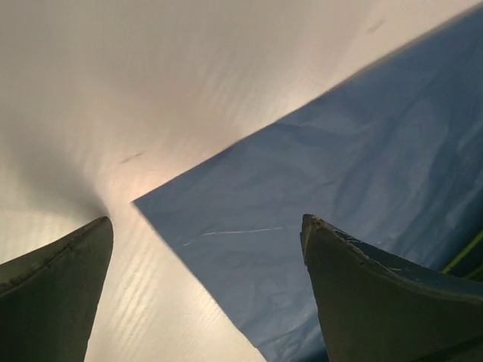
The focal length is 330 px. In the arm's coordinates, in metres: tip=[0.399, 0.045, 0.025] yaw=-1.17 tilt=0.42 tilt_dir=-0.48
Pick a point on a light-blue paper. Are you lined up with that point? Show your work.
Light-blue paper: pixel (394, 158)
Spot straight below the gripper: (195, 202)
Gap right in the picture ~ 0.124 m
Gap up in the picture ~ 0.001 m
Picture right, in the arm's axes = (cos(yaw), sin(yaw)) = (cos(-1.17), sin(-1.17)) = (0.390, -0.921)
Picture up, in the arm's axes = (-sin(yaw), cos(yaw)) = (0.921, 0.390)
Move = gap right * picture right + gap up * picture up = 0.124 * (0.390, -0.921) + 0.001 * (0.921, 0.390) = (0.049, -0.114) m
Goal = tip + move = (0.399, 0.045) + (0.049, -0.114) = (0.448, -0.069) m
Length of the move = sqrt(0.049**2 + (-0.114)**2) = 0.124 m
Lined up (within 0.02 m)? 0.124 >= 0.02, so no
